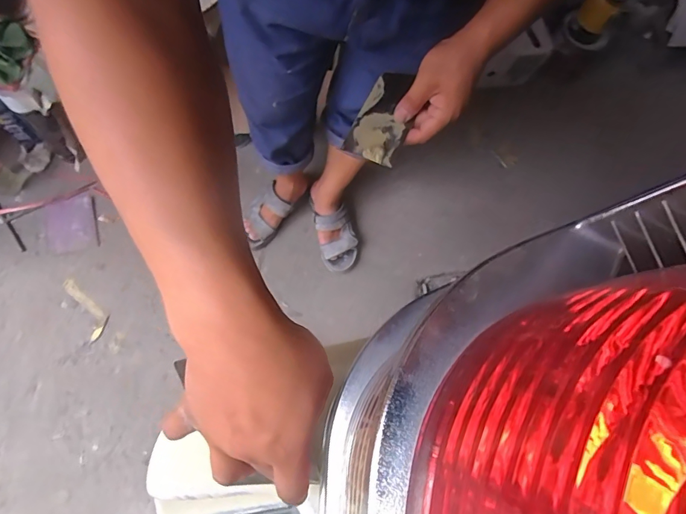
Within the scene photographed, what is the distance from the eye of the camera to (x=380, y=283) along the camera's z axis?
1.127m

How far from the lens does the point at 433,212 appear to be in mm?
1265

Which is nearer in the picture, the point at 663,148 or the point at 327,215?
the point at 327,215

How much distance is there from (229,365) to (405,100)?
359 millimetres

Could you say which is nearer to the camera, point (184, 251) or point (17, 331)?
point (184, 251)

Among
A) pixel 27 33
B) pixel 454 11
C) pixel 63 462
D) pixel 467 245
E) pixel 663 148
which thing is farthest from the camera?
pixel 663 148

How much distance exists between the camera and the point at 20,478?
86.6cm

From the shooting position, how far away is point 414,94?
0.444m

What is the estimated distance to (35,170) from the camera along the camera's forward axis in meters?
1.037

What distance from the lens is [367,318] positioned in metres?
1.078

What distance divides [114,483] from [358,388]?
95.2cm

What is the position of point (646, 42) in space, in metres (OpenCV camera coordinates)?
(1.135, -0.803, 1.525)

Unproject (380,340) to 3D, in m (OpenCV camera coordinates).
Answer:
(0.022, 0.049, 0.240)

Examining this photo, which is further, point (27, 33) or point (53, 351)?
point (53, 351)

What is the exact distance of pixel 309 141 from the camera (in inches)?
35.51

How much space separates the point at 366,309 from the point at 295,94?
0.599 meters

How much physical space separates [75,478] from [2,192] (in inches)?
28.25

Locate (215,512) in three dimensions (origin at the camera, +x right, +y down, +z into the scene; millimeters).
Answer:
(-128, 258, 411)

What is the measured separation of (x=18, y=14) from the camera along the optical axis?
0.752 meters

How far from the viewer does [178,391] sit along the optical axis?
995 millimetres

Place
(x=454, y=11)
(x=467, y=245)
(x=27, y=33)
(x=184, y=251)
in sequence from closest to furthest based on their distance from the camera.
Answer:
(x=184, y=251), (x=454, y=11), (x=27, y=33), (x=467, y=245)

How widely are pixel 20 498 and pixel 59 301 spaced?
1.383ft

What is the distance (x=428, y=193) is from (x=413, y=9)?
0.813 m
